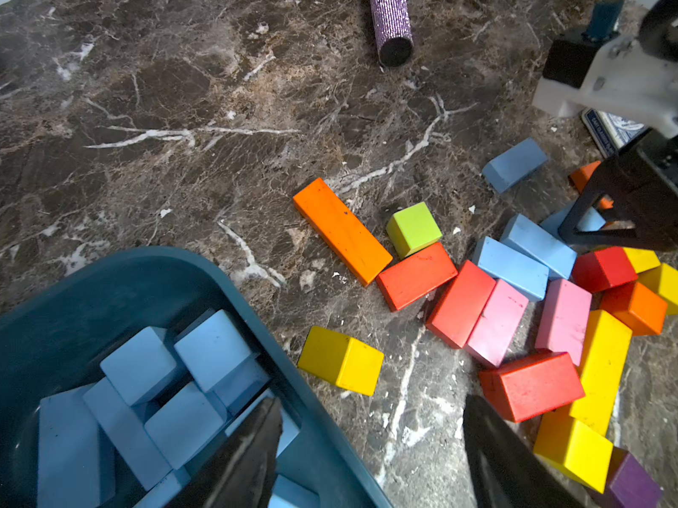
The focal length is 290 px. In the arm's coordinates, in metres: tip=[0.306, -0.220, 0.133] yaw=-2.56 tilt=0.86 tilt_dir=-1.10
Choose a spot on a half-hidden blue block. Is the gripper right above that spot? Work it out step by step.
Half-hidden blue block: at (506, 263)
Spot straight below the gripper: (347, 388)
Error right in the image ≈ 0.131 m
Error up in the image ≈ 0.088 m
Image right, in the arm's axes = (cos(yaw), sin(yaw)) = (cos(-2.56), sin(-2.56)) = (-0.836, -0.549)
Image up, in the arm's axes = (-sin(yaw), cos(yaw)) = (0.549, -0.836)
Move = error right · image right + error up · image up = 0.131 · (-0.836, -0.549) + 0.088 · (0.549, -0.836) = (-0.061, -0.145) m
New position = tip + move = (0.306, -0.220) + (-0.061, -0.145) = (0.245, -0.365) m
Length of the move = √((-0.061)² + (-0.145)²) = 0.157 m
Lined up (within 0.02 m)? 0.157 ≥ 0.02, so no
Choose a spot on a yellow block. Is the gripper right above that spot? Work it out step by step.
Yellow block: at (336, 357)
Spot straight below the gripper: (347, 388)
Error right in the image ≈ -0.008 m
Error up in the image ≈ 0.019 m
Image right, in the arm's axes = (cos(yaw), sin(yaw)) = (cos(-2.56), sin(-2.56)) = (-0.836, -0.549)
Image up, in the arm's axes = (-sin(yaw), cos(yaw)) = (0.549, -0.836)
Move = error right · image right + error up · image up = -0.008 · (-0.836, -0.549) + 0.019 · (0.549, -0.836) = (0.017, -0.011) m
New position = tip + move = (0.306, -0.220) + (0.017, -0.011) = (0.323, -0.231) m
Length of the move = √(0.017² + (-0.011)²) = 0.02025 m
Lined up (within 0.02 m)? 0.02025 ≥ 0.02, so no
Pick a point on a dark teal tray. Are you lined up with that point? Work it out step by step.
Dark teal tray: at (37, 353)
Spot straight below the gripper: (347, 388)
Error right in the image ≈ -0.169 m
Error up in the image ≈ 0.018 m
Image right, in the arm's axes = (cos(yaw), sin(yaw)) = (cos(-2.56), sin(-2.56)) = (-0.836, -0.549)
Image up, in the arm's axes = (-sin(yaw), cos(yaw)) = (0.549, -0.836)
Move = error right · image right + error up · image up = -0.169 · (-0.836, -0.549) + 0.018 · (0.549, -0.836) = (0.151, 0.078) m
New position = tip + move = (0.306, -0.220) + (0.151, 0.078) = (0.457, -0.142) m
Length of the move = √(0.151² + 0.078²) = 0.170 m
Lined up (within 0.02 m)? 0.170 ≥ 0.02, so no
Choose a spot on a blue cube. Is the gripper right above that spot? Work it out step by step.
Blue cube: at (520, 161)
Spot straight below the gripper: (347, 388)
Error right in the image ≈ 0.162 m
Error up in the image ≈ 0.187 m
Image right, in the arm's axes = (cos(yaw), sin(yaw)) = (cos(-2.56), sin(-2.56)) = (-0.836, -0.549)
Image up, in the arm's axes = (-sin(yaw), cos(yaw)) = (0.549, -0.836)
Move = error right · image right + error up · image up = 0.162 · (-0.836, -0.549) + 0.187 · (0.549, -0.836) = (-0.033, -0.245) m
New position = tip + move = (0.306, -0.220) + (-0.033, -0.245) = (0.273, -0.465) m
Length of the move = √((-0.033)² + (-0.245)²) = 0.247 m
Lined up (within 0.02 m)? 0.247 ≥ 0.02, so no
